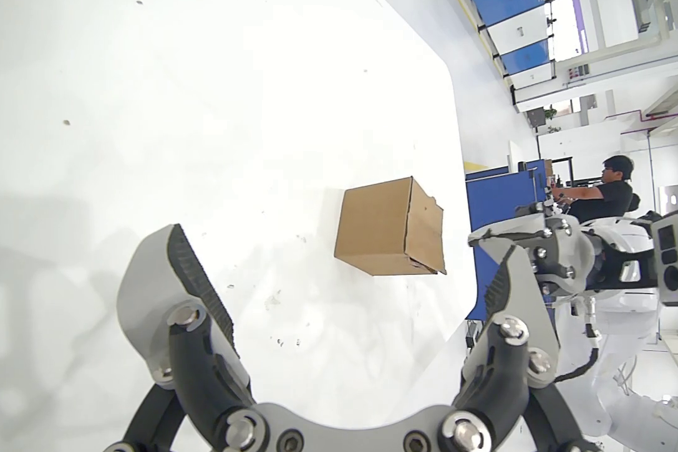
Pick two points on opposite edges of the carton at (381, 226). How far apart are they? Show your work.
True size ≈ 11.3 cm
Opposite edges: (337, 229), (442, 224)
Size in the image = √((442 − 337)² + (229 − 224)²) = 105 px
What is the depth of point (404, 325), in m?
0.42
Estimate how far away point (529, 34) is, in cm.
433.1
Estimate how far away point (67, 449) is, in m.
0.13
